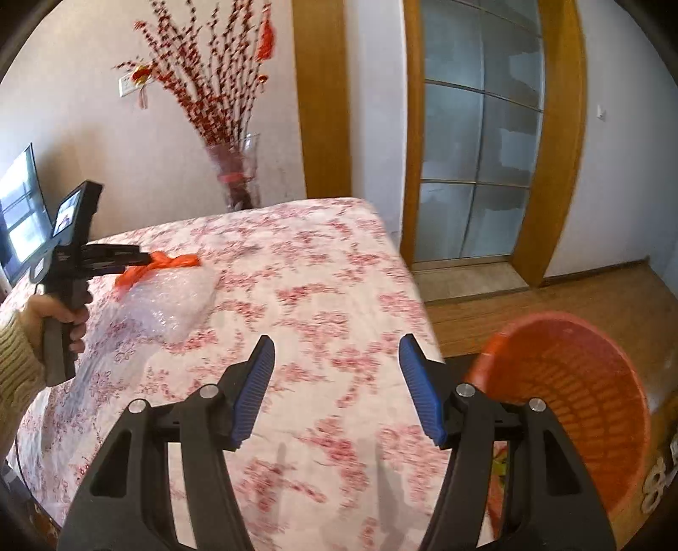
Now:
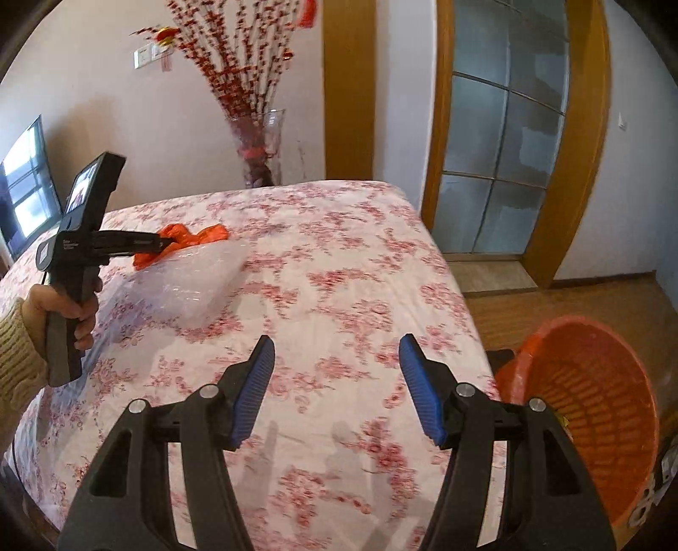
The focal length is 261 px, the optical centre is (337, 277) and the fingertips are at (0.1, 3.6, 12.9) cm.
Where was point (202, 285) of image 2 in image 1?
[184, 303]
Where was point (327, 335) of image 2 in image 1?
[289, 344]
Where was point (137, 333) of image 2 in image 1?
[129, 349]
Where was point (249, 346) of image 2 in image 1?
[224, 356]
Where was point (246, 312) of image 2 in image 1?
[221, 327]
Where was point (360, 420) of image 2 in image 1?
[316, 419]
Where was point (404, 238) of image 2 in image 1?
[368, 251]
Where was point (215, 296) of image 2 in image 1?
[195, 314]
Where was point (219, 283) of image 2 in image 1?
[199, 302]
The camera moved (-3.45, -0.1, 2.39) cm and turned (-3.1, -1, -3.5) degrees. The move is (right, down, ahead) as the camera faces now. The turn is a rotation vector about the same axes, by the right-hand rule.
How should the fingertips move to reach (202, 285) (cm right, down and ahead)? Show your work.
In image 1: (184, 303)
Lens distortion: too large to triangulate
Depth by eye ≈ 22.9 cm
Right of the camera ≈ -13.0 cm
Down from the camera ≈ 0.8 cm
From the fingertips = (right, down, depth) - fingertips = (-13.0, 0.8, 22.9) - (0.1, 3.6, 12.9) = (-13.1, -2.8, 10.0) cm
Between the fingers? no
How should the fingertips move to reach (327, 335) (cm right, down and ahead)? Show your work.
In image 1: (289, 344)
Lens distortion: small
Without the rotation = (289, 344) rotated by (3.1, 1, 3.5) degrees = (291, 326)
Disparity in x = 291 - 327 = -36 px
Pixels from centre = 291 - 337 = -46 px
Depth = (focal length * move right - pixels from centre * move ahead) / disparity = (261 * (-3.45) - (-46) * 2.39) / (-36) = (-900.45 - (-109.94)) / (-36) = -790.51 / (-36) = 22.0 cm
Right of the camera = (x - centre x) * depth / focal length = (327 - 337) * 22.0 / 261 = -0.8 cm
Down from the camera = (y - centre y) * depth / focal length = (335 - 277) * 22.0 / 261 = 4.9 cm
From the fingertips = (right, down, depth) - fingertips = (-0.8, 4.9, 22.0) - (0.1, 3.6, 12.9) = (-0.9, 1.3, 9.1) cm
Between the fingers? no
